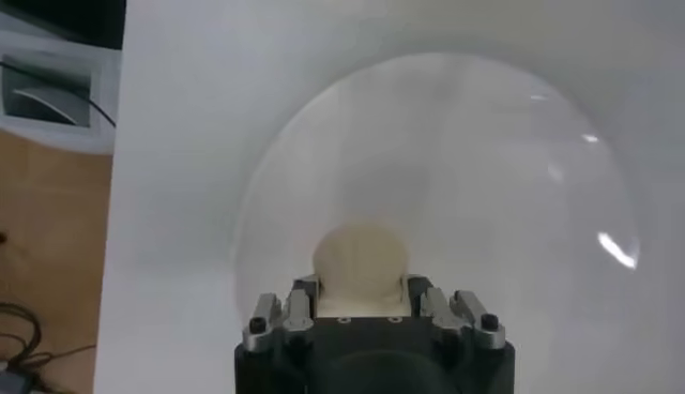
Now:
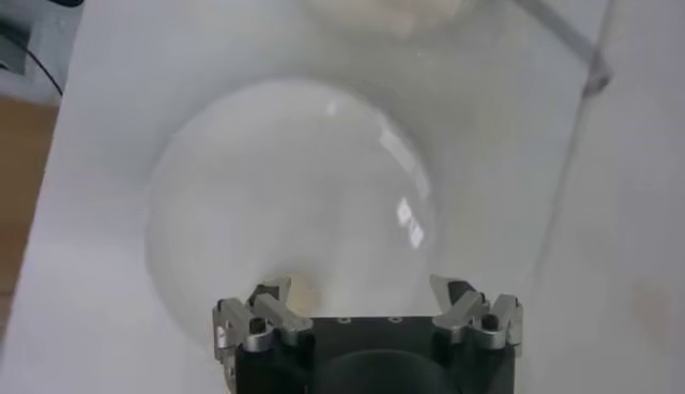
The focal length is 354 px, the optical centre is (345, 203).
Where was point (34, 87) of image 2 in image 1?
[101, 138]
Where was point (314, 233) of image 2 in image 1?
[464, 270]
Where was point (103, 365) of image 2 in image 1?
out of view
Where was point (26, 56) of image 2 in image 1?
[89, 107]
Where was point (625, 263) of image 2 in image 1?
out of view
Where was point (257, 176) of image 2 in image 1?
[377, 200]
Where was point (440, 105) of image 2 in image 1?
[620, 56]
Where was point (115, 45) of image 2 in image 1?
[170, 53]
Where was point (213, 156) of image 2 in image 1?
[315, 182]
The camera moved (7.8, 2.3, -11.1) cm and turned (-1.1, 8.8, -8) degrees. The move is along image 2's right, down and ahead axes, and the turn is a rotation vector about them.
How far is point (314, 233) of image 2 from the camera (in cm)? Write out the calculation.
In image 1: (464, 270)
Lens distortion: small
Without the rotation = (464, 270) rotated by (1.1, -8.8, 8) degrees = (396, 272)
Shift in x = 396 - 314 = 82 px
Pixels from centre = 396 - 345 = 51 px
Depth = (focal length · move right - pixels from centre · move ahead) / shift = (354 · 7.8 - 51 · (-11.1)) / 82 = (2761.2 - (-566.1)) / 82 = 3327.3 / 82 = 40.6 cm
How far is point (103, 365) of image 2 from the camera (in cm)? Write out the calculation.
In image 1: out of view, so can't triangulate
Depth by eye ≈ 36.0 cm
